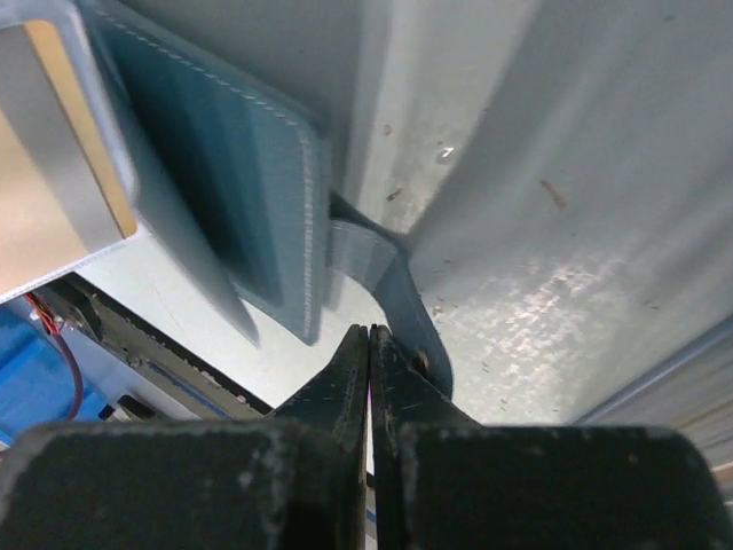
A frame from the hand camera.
- the depth at point 414,265, in centimeters? Round it. Just the number.
= 13
- Estimate how far point 300,306 lies from point 455,213 in the physical scene. Use centimeters. Round it. Just the number.
= 6
- Give me the depth of point 704,53. Use centimeters. Round it. Just the number.
= 7
